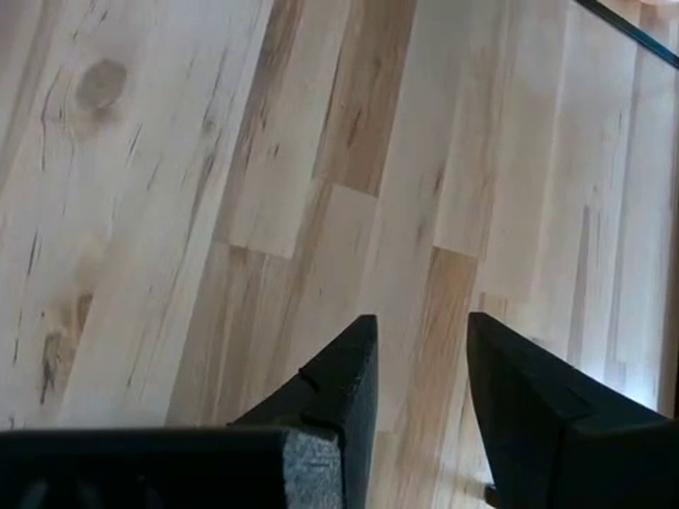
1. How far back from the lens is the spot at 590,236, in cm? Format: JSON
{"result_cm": 35.1}
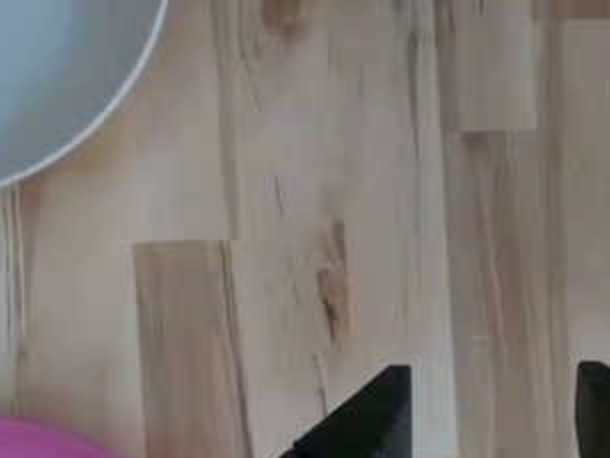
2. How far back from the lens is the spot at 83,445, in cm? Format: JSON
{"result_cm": 26.7}
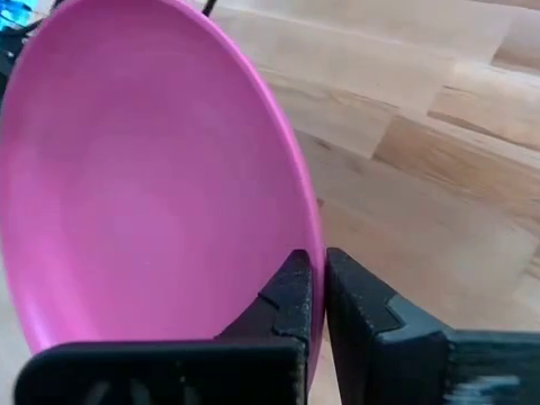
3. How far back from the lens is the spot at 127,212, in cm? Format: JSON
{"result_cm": 17.1}
